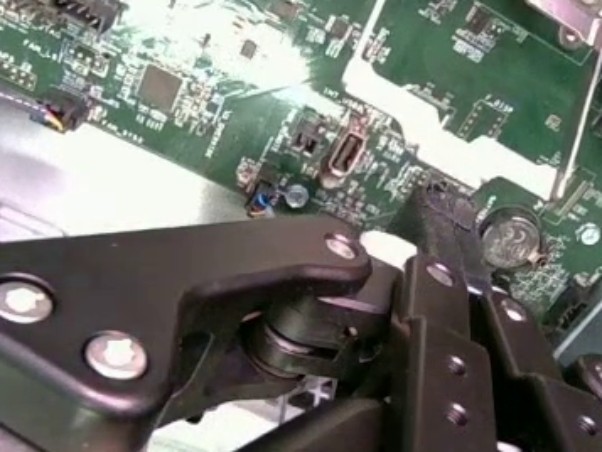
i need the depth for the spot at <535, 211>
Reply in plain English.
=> Along the camera's viewing axis, the spot at <535, 211> is 22.0 centimeters out.
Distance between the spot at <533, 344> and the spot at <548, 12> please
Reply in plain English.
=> The 3D distance between the spot at <533, 344> and the spot at <548, 12> comes to 10.0 centimeters.
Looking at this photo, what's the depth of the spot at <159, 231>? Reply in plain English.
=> The estimated depth of the spot at <159, 231> from the camera is 9.8 centimeters.
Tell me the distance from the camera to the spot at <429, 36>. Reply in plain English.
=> The scene depth at the spot at <429, 36> is 19.6 centimeters.
